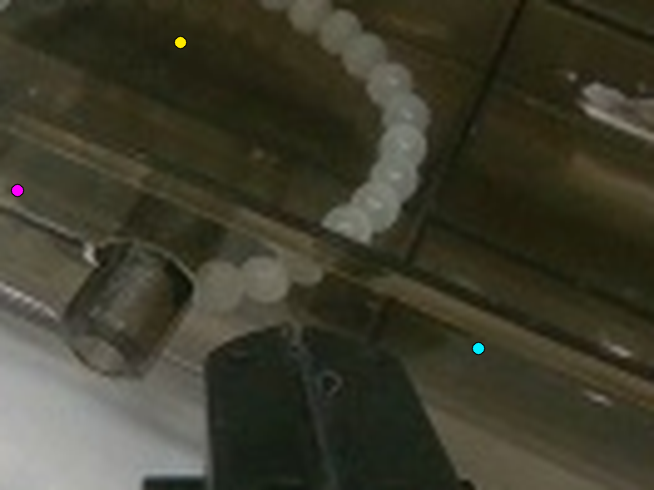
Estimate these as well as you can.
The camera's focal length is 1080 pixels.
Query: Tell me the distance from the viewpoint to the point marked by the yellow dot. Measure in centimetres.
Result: Roughly 17.9 centimetres.
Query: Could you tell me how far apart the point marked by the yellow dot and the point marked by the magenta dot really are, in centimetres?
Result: Roughly 8.2 centimetres.
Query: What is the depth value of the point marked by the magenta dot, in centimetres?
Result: Roughly 10.2 centimetres.
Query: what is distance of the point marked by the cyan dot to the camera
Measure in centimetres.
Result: Roughly 9.4 centimetres.
